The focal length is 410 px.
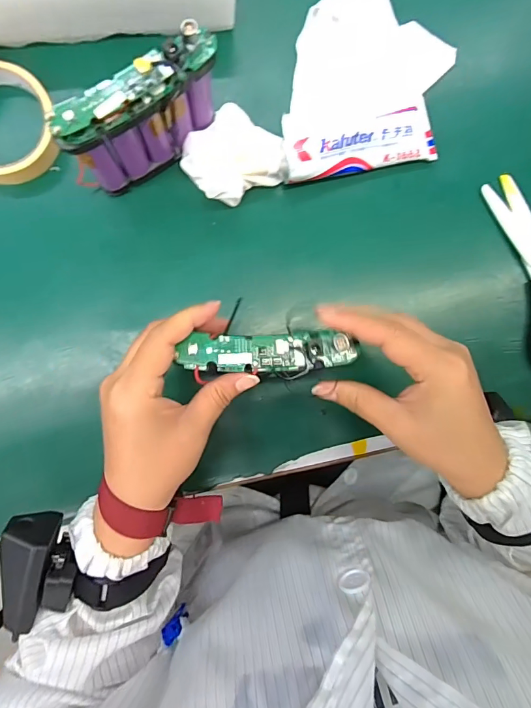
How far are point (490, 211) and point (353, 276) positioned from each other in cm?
13.2

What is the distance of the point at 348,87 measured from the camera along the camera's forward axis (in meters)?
0.348

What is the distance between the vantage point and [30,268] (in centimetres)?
33.7

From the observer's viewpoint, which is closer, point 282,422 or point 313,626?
point 313,626

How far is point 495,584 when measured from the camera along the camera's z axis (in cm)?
25.0

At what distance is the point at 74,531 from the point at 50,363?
140mm

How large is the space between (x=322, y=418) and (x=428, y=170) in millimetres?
232

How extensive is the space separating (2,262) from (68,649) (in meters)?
0.285

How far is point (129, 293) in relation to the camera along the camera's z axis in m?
0.346

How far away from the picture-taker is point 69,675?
0.250 m

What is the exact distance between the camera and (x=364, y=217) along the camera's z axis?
35.7 cm

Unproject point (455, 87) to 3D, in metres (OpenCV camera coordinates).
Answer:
(0.165, -0.231, 0.356)

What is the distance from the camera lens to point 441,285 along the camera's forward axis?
356mm

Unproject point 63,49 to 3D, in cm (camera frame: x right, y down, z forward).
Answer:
(-16.9, -25.6, 34.4)

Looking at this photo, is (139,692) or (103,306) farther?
(103,306)

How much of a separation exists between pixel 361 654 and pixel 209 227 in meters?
0.313

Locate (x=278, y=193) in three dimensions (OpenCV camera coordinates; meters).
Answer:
(0.012, -0.140, 0.357)

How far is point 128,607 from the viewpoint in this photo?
0.270 metres

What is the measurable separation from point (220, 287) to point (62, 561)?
231mm

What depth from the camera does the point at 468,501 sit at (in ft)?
0.856
